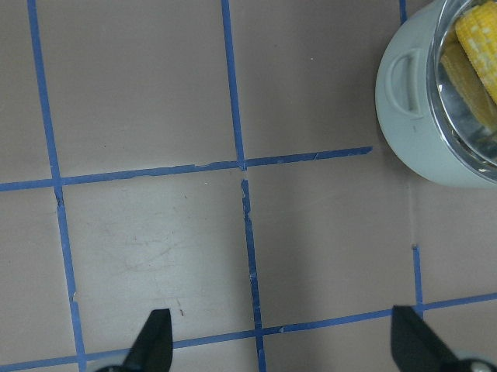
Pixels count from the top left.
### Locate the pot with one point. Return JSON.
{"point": [411, 132]}

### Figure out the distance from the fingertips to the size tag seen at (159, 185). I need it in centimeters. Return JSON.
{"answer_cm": null}

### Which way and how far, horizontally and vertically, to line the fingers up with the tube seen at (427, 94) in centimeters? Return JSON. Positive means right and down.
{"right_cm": null, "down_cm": null}

